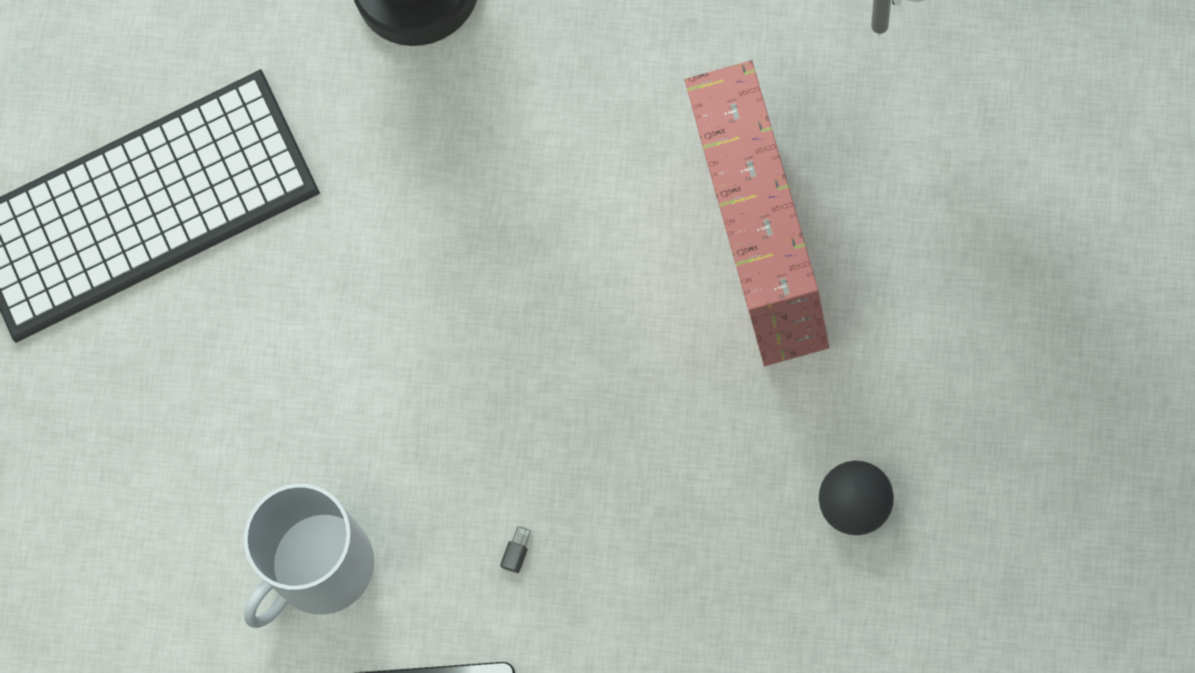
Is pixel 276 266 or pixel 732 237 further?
pixel 276 266

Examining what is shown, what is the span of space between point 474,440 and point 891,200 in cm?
41.7

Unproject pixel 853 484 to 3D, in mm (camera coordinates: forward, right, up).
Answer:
(2589, 212, -122)

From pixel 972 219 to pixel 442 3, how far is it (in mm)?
508

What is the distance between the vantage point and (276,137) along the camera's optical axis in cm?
279.1

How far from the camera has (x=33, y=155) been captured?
283.4cm

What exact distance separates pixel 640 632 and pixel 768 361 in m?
0.256

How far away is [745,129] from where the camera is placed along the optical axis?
2577 millimetres

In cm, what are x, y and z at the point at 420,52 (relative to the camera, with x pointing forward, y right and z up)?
(281.6, -15.9, 25.5)

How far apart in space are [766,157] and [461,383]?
1.158ft

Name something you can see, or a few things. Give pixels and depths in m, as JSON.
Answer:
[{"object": "box", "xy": [758, 213], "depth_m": 2.555}, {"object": "mug", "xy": [306, 553], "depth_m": 2.692}]

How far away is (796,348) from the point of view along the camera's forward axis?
104.89 inches

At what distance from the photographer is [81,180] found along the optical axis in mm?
2803

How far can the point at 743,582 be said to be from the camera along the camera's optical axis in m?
2.641

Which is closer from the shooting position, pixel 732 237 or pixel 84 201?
pixel 732 237

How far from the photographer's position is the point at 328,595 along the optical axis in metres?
2.622

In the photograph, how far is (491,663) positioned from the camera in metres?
2.641

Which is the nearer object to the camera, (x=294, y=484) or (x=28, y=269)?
(x=294, y=484)
